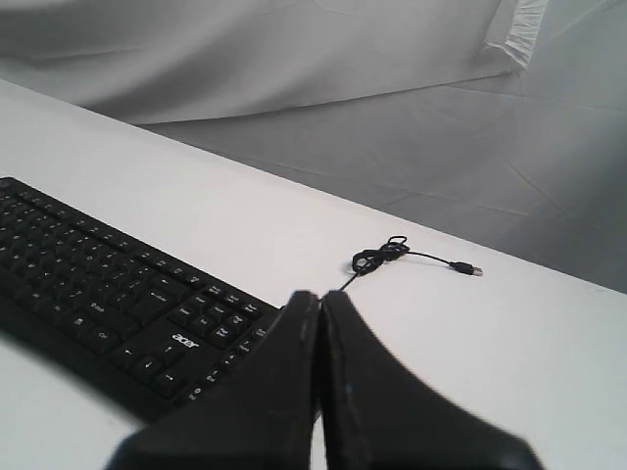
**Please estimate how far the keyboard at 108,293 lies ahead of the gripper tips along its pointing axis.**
234 mm along the approach axis.

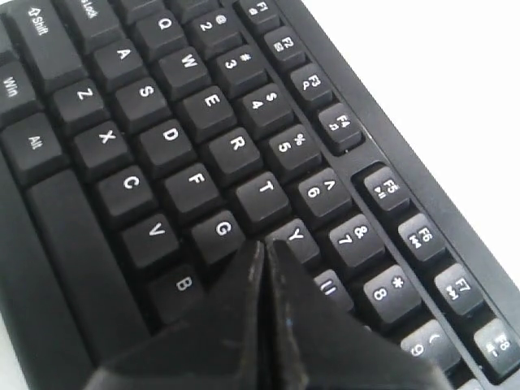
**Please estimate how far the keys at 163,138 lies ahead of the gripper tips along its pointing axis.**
35 mm along the approach axis.

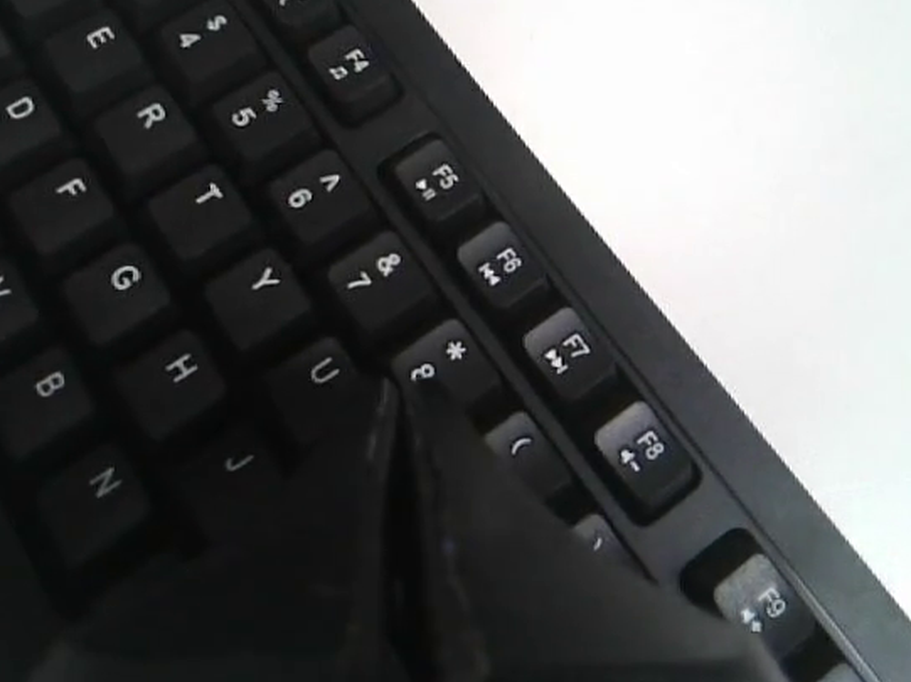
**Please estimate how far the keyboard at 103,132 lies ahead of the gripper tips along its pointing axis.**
49 mm along the approach axis.

